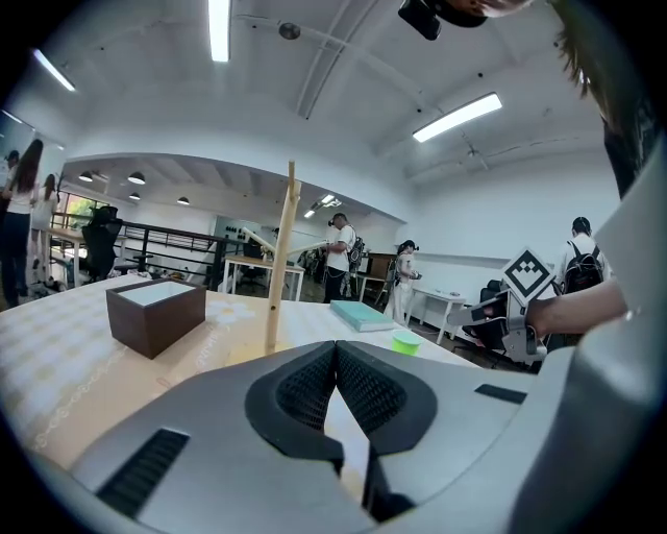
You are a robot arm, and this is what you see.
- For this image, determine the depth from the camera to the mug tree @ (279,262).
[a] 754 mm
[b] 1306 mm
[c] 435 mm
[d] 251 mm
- [d]
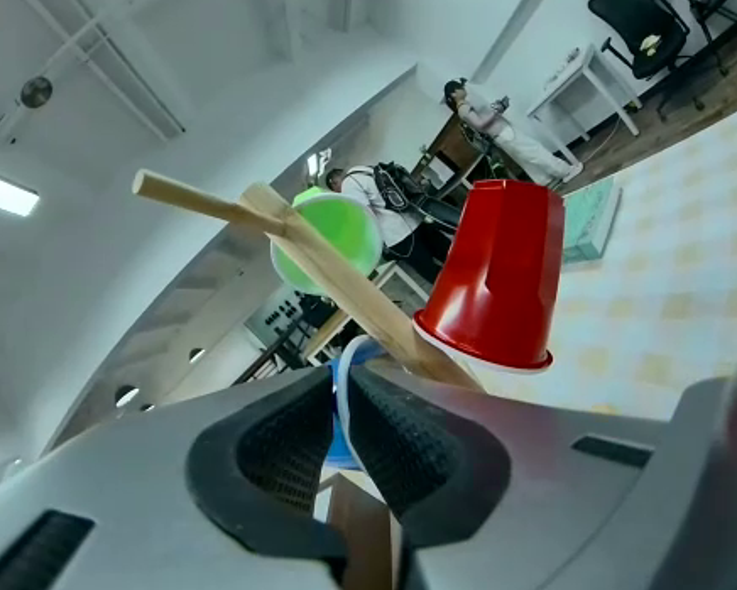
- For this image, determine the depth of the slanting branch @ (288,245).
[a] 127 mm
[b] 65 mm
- [a]
